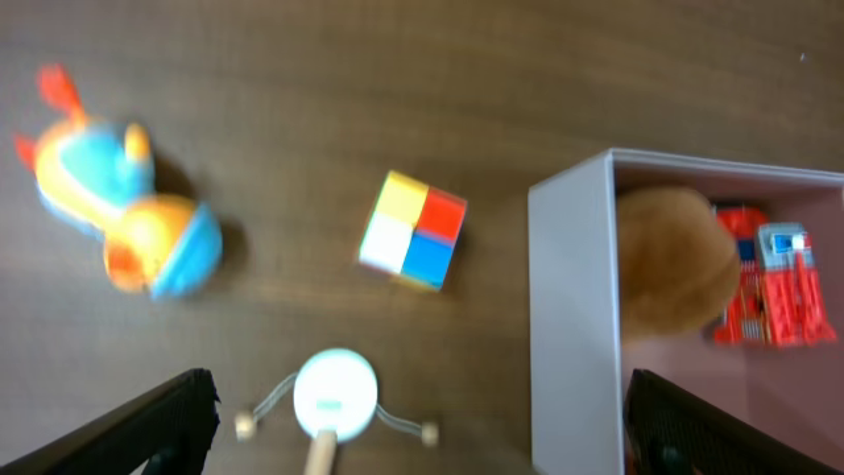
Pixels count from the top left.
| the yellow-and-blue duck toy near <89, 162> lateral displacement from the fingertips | Left: 16 centimeters |
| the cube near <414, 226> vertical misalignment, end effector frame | Down: 3 centimeters |
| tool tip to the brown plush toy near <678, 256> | 21 centimeters |
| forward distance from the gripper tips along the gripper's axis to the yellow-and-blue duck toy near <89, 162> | 13 centimeters |
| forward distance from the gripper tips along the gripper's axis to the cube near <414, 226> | 15 centimeters |
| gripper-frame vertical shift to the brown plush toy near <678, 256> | Down: 4 centimeters |
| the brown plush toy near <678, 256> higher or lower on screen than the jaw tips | Higher |
